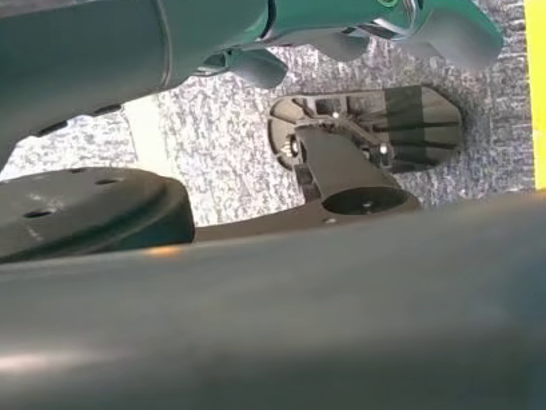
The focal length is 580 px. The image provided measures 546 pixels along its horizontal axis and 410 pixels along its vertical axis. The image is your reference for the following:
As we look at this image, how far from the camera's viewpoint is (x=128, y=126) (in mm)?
682

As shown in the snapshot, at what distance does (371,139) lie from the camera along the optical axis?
21.78 inches

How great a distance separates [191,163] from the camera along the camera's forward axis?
0.678m

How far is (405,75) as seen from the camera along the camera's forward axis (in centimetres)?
54.4

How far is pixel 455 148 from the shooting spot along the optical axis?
53.8 centimetres

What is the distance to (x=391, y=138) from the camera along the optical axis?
1.817 ft

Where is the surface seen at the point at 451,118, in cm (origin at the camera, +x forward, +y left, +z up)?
(52.9, -17.0, 8.2)

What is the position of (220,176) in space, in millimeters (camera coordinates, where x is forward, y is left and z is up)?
(671, 57, 32)

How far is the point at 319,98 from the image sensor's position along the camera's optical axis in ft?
1.890

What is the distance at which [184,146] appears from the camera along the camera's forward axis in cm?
67.3

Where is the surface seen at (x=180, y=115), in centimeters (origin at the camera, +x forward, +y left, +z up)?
(65.9, 10.1, 10.0)

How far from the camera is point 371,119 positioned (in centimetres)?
55.9

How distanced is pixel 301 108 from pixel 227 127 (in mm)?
94
